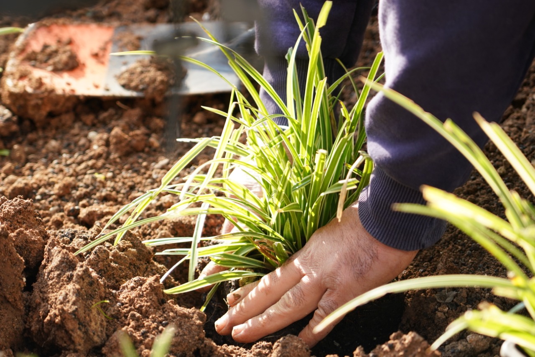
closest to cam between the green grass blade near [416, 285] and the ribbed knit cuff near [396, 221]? That's the green grass blade.
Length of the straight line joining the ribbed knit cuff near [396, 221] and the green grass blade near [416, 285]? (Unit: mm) Approximately 151 mm.
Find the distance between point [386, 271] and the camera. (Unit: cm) I'd say 68.6 cm.
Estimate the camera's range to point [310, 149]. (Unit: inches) It's roughly 28.5 in from the lens.
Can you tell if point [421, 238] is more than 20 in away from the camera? yes
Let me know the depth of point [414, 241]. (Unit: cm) Roughly 66.8 cm from the viewpoint.
